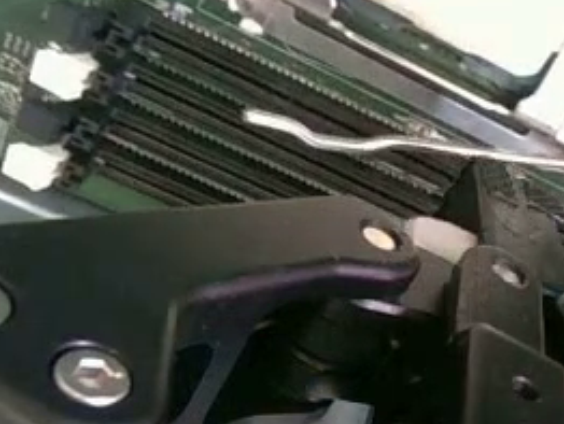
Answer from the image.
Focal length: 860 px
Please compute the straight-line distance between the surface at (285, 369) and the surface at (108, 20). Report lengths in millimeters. 83 millimeters
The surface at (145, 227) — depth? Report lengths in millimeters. 94 millimeters
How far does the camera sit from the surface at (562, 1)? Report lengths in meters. 0.153 meters
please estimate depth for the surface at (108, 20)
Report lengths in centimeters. 16.3 centimeters
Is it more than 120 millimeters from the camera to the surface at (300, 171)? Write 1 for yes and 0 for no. 1
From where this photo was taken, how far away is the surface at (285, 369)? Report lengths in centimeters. 10.7 centimeters
